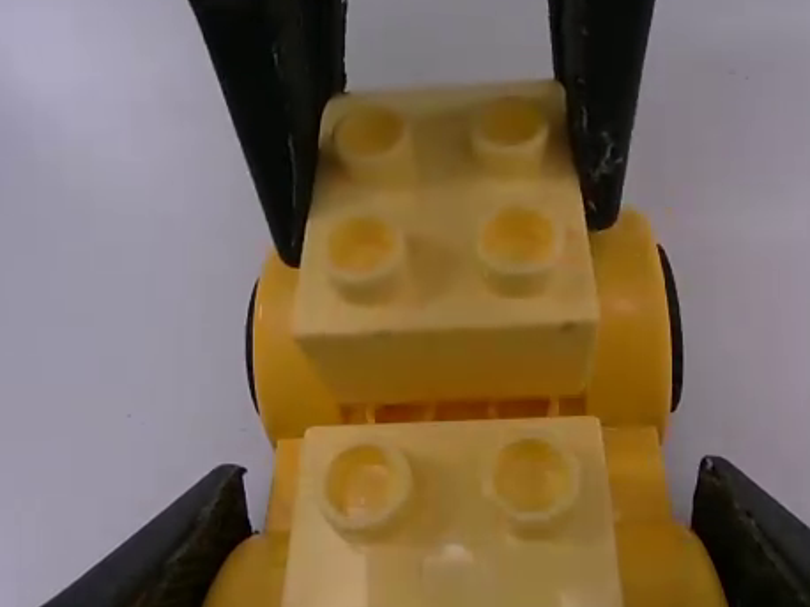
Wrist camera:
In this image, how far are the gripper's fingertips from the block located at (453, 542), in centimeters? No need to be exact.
3 centimeters
